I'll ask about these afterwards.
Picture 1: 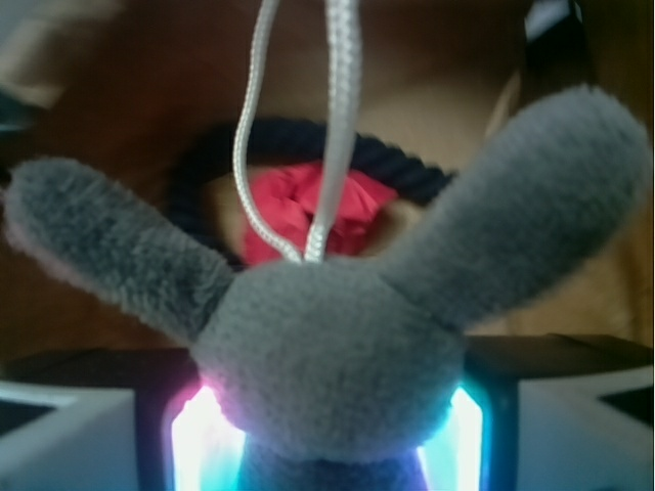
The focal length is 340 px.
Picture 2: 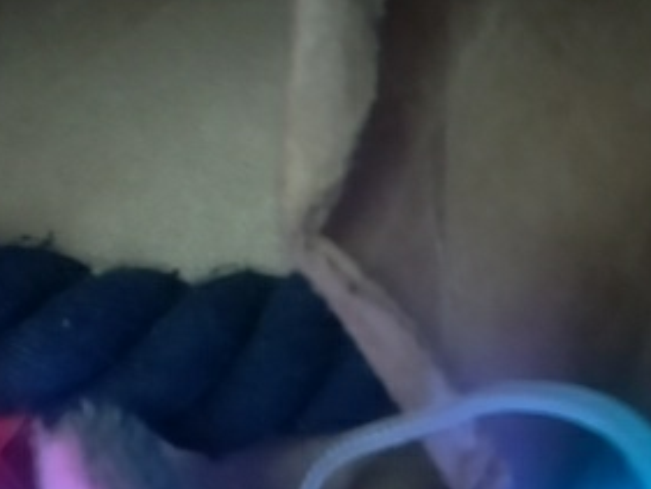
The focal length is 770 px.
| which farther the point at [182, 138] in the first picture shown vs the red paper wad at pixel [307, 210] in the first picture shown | The point at [182, 138] in the first picture shown. |
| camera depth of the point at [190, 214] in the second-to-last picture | 0.16 m. |
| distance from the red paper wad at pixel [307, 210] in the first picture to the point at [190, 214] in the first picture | 0.06 m. |
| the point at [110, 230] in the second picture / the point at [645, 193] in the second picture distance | 0.05 m. |
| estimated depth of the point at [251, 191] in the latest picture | 0.08 m. |
